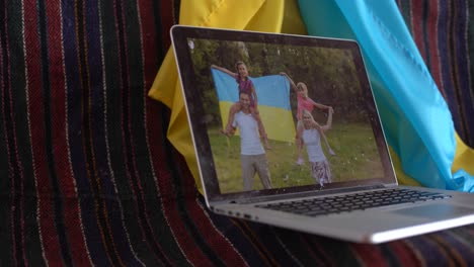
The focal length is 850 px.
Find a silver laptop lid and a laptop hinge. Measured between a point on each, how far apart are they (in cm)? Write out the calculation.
Silver laptop lid: at (279, 112), depth ≈ 121.1 cm
Laptop hinge: at (307, 194), depth ≈ 117.6 cm
Offset in the image plane ≈ 12.0 cm
Depth offset = 121.1 - 117.6 = 3.5 cm
Distance = √(offset in the image plane² + depth offset²) = √(12.0² + 3.5²) = 12.5 cm
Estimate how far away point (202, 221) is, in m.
1.271
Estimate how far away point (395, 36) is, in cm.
137.2
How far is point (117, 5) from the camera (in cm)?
133.1
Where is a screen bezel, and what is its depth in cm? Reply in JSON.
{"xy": [200, 112], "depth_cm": 113.9}
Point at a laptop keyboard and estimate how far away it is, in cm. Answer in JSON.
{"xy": [354, 202], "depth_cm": 113.4}
